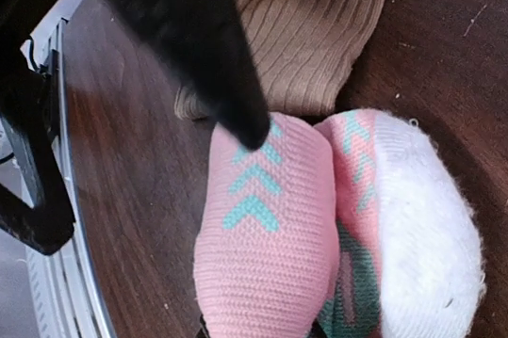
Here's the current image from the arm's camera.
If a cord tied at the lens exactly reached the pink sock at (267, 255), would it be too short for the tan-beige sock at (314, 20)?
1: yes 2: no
1
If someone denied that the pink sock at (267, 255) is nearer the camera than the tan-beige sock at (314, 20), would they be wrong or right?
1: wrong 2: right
1
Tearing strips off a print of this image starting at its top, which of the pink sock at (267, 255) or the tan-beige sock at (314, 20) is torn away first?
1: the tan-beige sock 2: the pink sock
1
